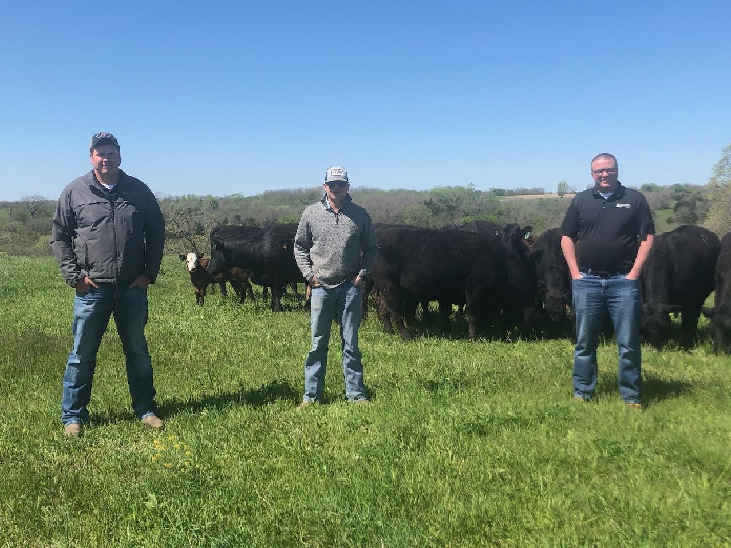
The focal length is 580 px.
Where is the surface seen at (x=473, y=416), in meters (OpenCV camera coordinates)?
(0.94, 1.25, 5.09)

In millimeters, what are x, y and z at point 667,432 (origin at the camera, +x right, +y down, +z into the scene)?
(2440, 1282, 4685)

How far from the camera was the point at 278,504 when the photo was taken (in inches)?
150

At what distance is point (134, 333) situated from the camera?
5.52 metres

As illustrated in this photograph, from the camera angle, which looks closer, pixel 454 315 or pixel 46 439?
pixel 46 439

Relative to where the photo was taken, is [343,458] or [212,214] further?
[212,214]

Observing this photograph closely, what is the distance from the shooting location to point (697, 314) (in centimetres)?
1007

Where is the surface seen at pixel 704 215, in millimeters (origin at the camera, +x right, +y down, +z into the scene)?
(26143, -4518, 44699)

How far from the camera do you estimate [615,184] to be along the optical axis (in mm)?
5509

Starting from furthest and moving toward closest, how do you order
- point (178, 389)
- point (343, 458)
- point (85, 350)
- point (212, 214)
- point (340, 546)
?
point (212, 214) > point (178, 389) > point (85, 350) > point (343, 458) > point (340, 546)

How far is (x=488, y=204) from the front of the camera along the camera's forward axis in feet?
233

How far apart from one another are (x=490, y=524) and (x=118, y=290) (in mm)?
3818

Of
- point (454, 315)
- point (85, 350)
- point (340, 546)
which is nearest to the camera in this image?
point (340, 546)

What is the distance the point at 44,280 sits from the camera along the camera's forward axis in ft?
66.3

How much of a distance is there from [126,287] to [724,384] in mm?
6320

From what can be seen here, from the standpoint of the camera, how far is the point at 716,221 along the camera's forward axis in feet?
105

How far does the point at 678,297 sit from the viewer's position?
9.68m

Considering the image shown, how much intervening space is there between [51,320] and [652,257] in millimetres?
11666

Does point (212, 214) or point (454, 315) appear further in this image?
point (212, 214)

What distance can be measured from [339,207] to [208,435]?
249cm

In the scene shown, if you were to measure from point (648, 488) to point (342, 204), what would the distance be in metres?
3.64

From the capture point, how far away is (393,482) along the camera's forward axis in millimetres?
4024

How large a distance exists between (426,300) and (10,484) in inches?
329
